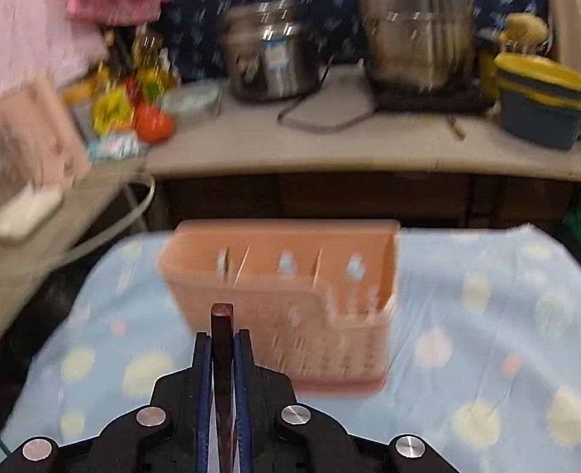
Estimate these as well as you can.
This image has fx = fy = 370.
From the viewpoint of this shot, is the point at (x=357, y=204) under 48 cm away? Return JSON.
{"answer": false}
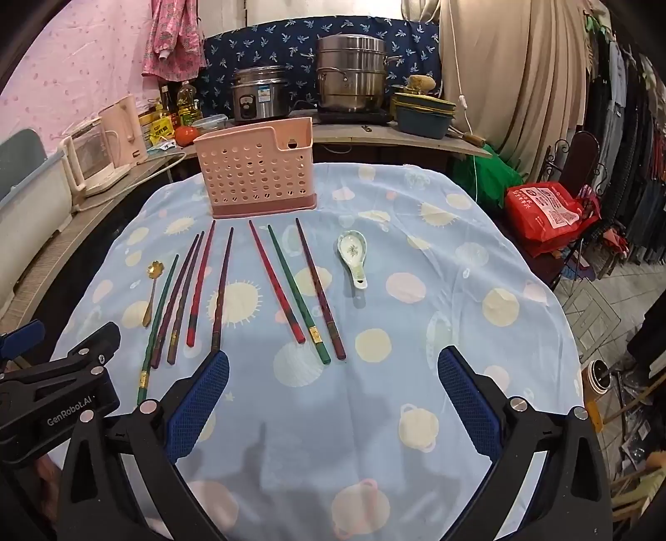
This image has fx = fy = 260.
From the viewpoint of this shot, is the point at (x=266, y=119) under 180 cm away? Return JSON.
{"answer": true}
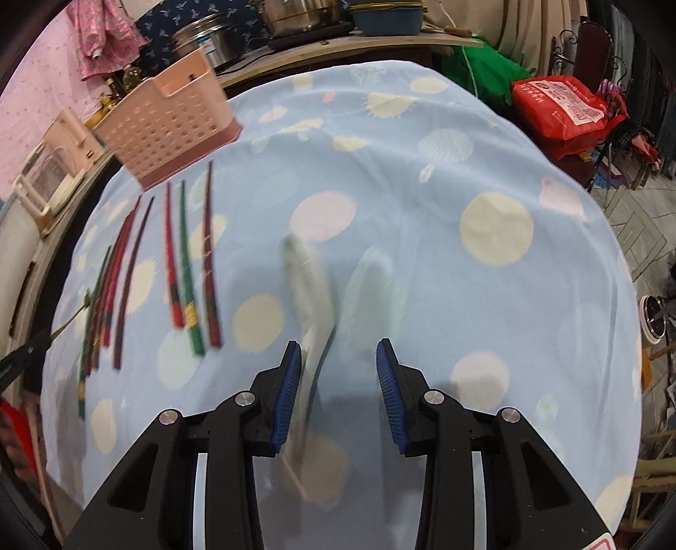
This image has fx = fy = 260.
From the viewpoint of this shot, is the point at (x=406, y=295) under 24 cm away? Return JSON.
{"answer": true}
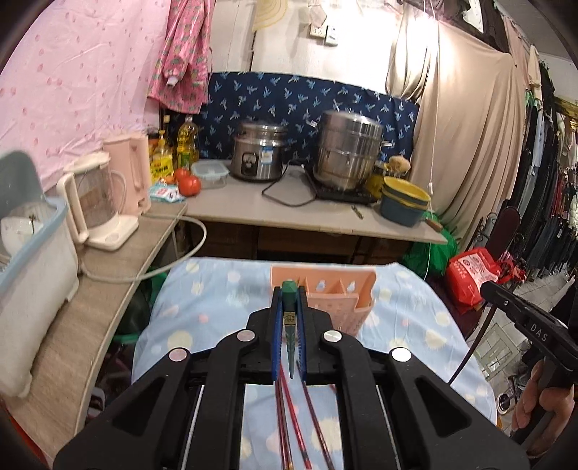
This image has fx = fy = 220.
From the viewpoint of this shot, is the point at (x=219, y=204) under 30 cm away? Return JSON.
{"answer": false}
